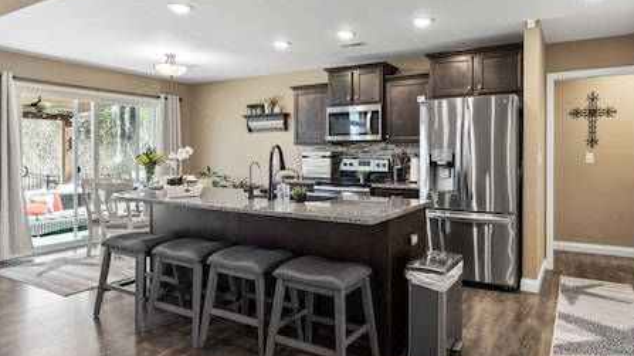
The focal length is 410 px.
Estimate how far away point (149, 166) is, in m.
3.71
